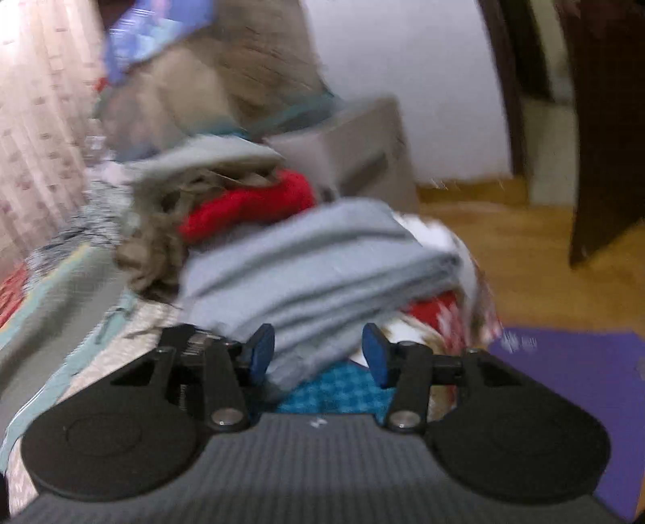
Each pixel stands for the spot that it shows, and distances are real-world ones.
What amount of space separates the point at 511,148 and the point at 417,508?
5.209 feet

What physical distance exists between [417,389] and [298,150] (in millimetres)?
506

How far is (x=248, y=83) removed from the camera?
66.4 centimetres

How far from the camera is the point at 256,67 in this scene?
680mm

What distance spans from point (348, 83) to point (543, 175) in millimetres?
1108

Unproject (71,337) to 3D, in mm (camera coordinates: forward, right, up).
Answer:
(450, -493, -159)

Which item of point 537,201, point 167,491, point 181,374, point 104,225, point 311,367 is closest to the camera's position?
point 167,491

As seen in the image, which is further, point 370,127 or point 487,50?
point 487,50

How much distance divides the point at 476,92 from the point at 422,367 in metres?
1.46

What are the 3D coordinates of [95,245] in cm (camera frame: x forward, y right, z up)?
(62.0, -55.4, 3.4)

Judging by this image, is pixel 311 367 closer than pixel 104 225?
Yes

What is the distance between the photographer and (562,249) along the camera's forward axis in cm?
94.5

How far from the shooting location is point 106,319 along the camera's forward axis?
45.2 centimetres

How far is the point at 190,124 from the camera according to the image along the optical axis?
2.209 ft

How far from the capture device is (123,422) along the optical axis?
0.05m

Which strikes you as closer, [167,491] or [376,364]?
[167,491]

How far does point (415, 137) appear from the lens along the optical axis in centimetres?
135.5

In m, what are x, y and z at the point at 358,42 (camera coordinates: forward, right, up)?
(1.149, 0.210, 1.022)

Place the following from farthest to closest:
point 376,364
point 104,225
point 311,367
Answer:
point 104,225, point 311,367, point 376,364

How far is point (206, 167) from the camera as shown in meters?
0.40

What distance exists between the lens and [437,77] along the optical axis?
1114 millimetres

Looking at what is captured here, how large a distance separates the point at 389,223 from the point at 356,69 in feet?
4.14

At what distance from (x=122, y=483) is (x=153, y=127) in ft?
3.04
